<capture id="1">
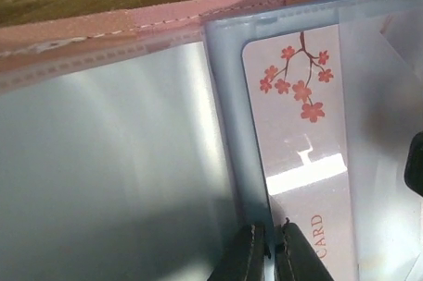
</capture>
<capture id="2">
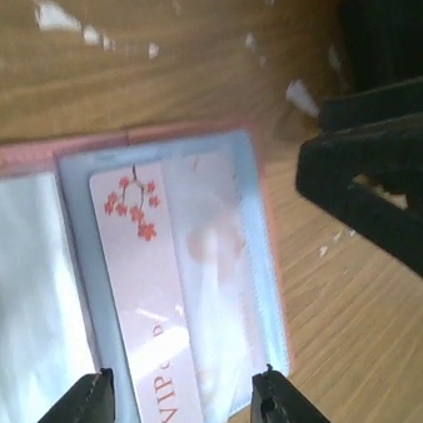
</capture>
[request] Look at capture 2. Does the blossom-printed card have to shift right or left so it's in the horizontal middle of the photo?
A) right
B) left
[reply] A
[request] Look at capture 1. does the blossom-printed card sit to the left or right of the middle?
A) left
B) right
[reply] B
